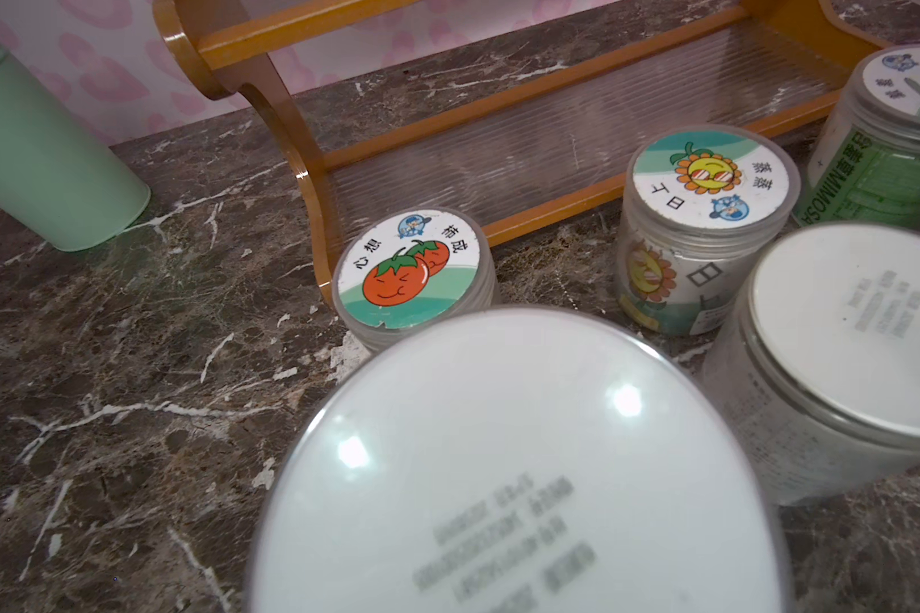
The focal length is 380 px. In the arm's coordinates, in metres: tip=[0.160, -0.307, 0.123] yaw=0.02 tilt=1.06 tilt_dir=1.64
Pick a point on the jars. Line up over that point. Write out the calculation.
Jars: pixel (706, 175)
Spot straight below the gripper: (535, 583)
Error right in the image ≈ 0.100 m
Error up in the image ≈ 0.164 m
Image right, in the arm's axes = (cos(yaw), sin(yaw)) = (cos(0.02), sin(0.02)) = (1.000, 0.020)
Image up, in the arm's axes = (-sin(yaw), cos(yaw)) = (-0.020, 1.000)
Move = error right * image right + error up * image up = 0.100 * (1.000, 0.020) + 0.164 * (-0.020, 1.000) = (0.097, 0.166) m
Goal = tip + move = (0.160, -0.307) + (0.097, 0.166) = (0.257, -0.141) m
Length of the move = sqrt(0.097^2 + 0.166^2) = 0.192 m
Lined up before the move (within 0.02 m)? 0.192 >= 0.02, so no
